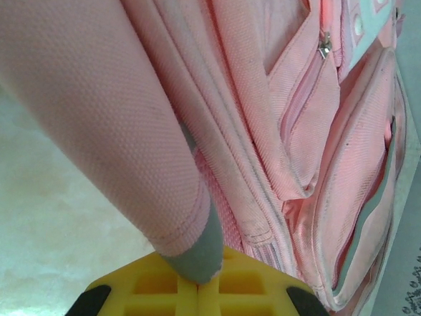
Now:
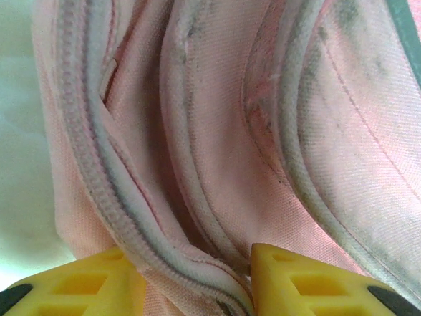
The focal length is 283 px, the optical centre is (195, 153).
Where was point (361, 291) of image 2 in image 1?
on the gripper
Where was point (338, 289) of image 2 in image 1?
on the gripper
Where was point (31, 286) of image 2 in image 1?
on the gripper
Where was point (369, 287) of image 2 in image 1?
on the gripper
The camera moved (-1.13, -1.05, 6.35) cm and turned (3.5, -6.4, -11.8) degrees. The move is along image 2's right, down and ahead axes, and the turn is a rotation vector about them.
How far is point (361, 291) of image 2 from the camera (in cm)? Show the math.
Match in image 1: it moves with the camera, so can't triangulate
Depth by eye: about 6.2 cm
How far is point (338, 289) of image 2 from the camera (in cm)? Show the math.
Match in image 1: it moves with the camera, so can't triangulate
Depth by eye: about 6.5 cm
